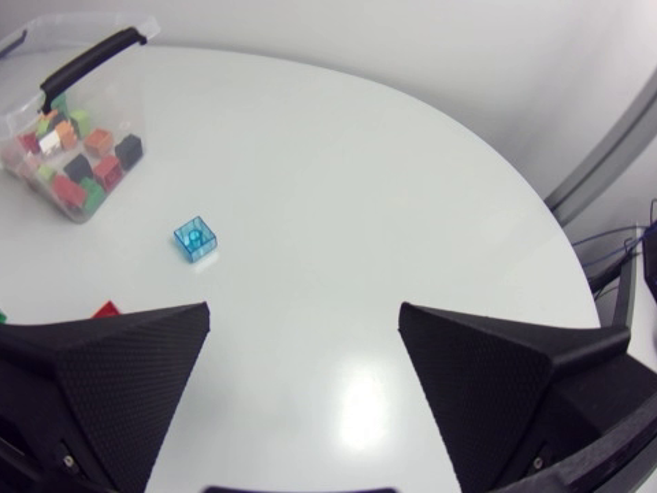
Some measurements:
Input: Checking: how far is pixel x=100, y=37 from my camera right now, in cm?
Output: 22.5
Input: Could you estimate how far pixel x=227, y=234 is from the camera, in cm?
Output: 31.4
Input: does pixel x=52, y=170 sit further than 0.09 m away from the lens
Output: Yes.
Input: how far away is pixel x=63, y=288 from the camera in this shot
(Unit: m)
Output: 0.234
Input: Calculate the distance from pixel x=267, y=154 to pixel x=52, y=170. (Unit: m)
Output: 0.262
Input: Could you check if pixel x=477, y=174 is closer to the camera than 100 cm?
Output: Yes.
